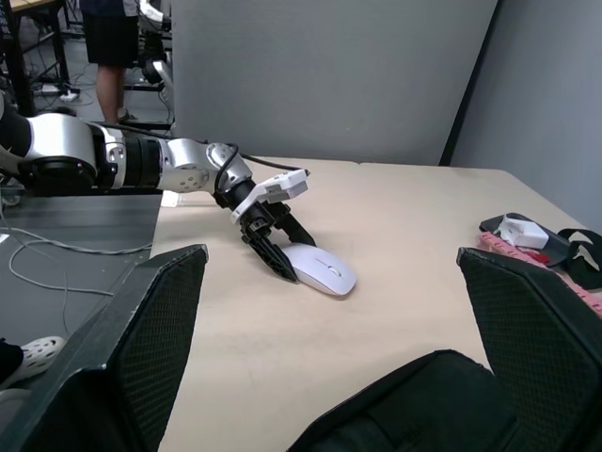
In the actual world, pixel (183, 82) is how far from pixel (314, 249) in centimeters? No need to be exact. Don't use digits.
Forty-seven centimetres.
What is the true 3D distance from pixel (256, 426) to pixel (567, 346) in centimeters? No need to be exact. Don't use digits.
Twenty-nine centimetres.
How far into the scene is pixel (314, 249), counting from the camera in centimeters? No need to be exact. Don't use digits.
Forty-nine centimetres.
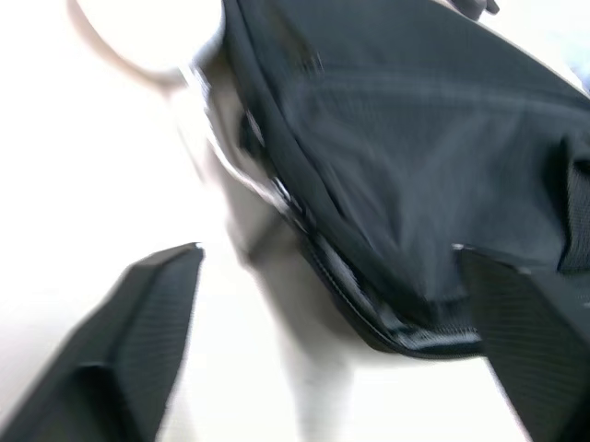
In the actual world, pixel (525, 192) is how far from pixel (162, 311) in centimeters? No need to be exact. Don't use digits.
Seventeen centimetres.
What is the true 3D distance from pixel (407, 227) to pixel (327, 218) in centimeters? No need to be exact. Don't use digits.
Three centimetres.
How far into the scene is pixel (525, 192), counting from the camera in centimeters? No need to be exact. Don't use digits.
Seventeen centimetres.
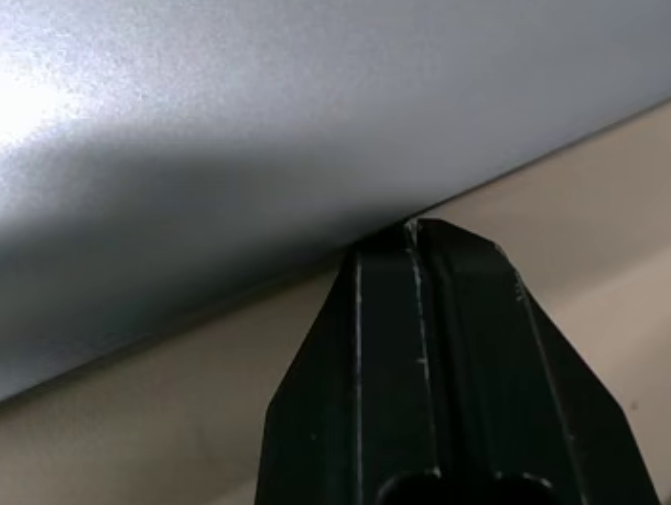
In the actual world, pixel (564, 226) is how far from pixel (429, 417) in centimeters? No need to be exact. Don't use digits.
Five centimetres.
What is the true 3D distance from pixel (0, 226) to pixel (511, 115) in centimeters? No need to be exact. Don't use digits.
Six centimetres.
How far into the scene is pixel (429, 417), counting from the camera in centimeters? No need to be exact. Don't use digits.
Six centimetres.
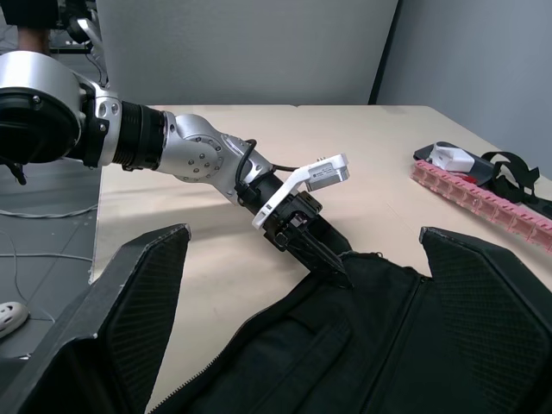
In the actual world, pixel (423, 204) is how far from pixel (167, 233) in centimeters? No need to be exact. Don't use digits.
Forty-eight centimetres.
What is the true 3D distance from pixel (72, 122) to pixel (470, 309) in centimeters? No need to be exact. Don't use digits.
Twenty-seven centimetres.
How far into the scene is pixel (423, 204), counting from the camera in centimeters? No need to be exact. Don't use digits.
Fifty centimetres.
